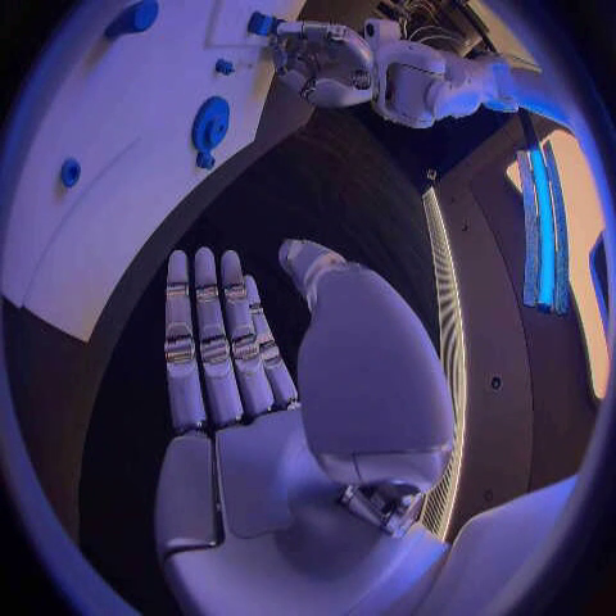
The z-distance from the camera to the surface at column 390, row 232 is 1205 millimeters.
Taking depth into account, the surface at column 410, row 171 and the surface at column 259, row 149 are 2678 millimeters apart.
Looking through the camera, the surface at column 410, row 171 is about 1971 millimeters away.
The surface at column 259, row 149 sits 351 millimeters from the camera.
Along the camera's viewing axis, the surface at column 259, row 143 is 328 millimeters out.
